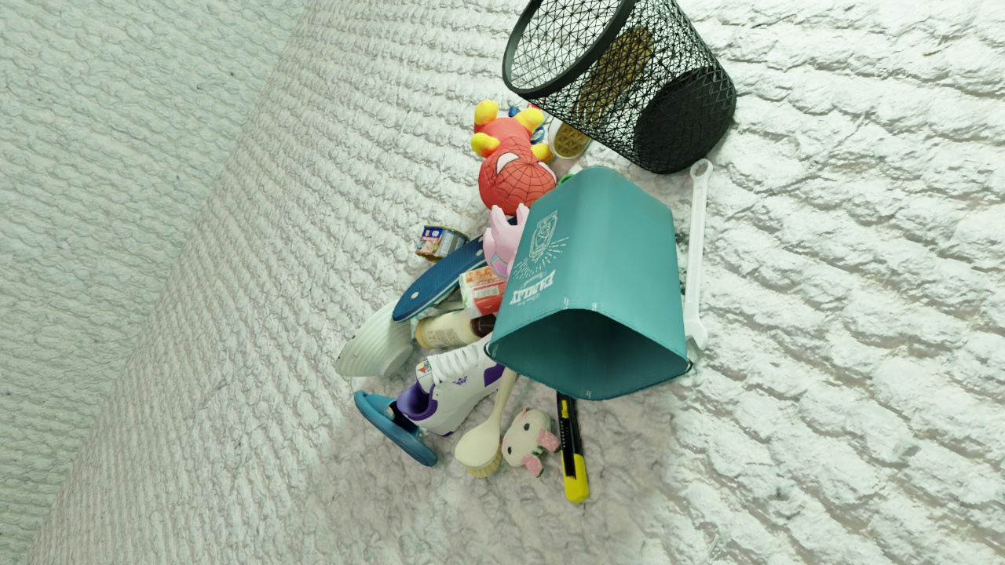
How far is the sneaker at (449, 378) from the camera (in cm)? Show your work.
Edges: (406, 417), (492, 333)
Real size across the line of sight ≈ 18.2 cm
Apparent size = √((492 − 406)² + (417 − 333)²) = 120 px
Focal length ≈ 720 px
Depth = focal length × real size / apparent size = 720 × 18.2 / 120 = 109.2 cm
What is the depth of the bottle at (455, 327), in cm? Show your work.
Edges: (415, 337), (495, 321)
Real size across the line of sight ≈ 13.3 cm
Apparent size = √((495 − 415)² + (337 − 321)²) = 82 px
Depth = focal length × real size / apparent size = 720 × 13.3 / 82 = 116.8 cm
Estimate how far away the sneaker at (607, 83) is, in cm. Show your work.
Edges: (648, 29), (577, 119)
Real size across the line of sight ≈ 17.9 cm
Apparent size = √((648 − 577)² + (119 − 29)²) = 115 px
Depth = focal length × real size / apparent size = 720 × 17.9 / 115 = 112.1 cm
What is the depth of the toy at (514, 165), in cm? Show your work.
Edges: (490, 100), (511, 216)
Real size across the line of sight ≈ 19.2 cm
Apparent size = √((511 − 490)² + (216 − 100)²) = 118 px
Depth = focal length × real size / apparent size = 720 × 19.2 / 118 = 117.2 cm
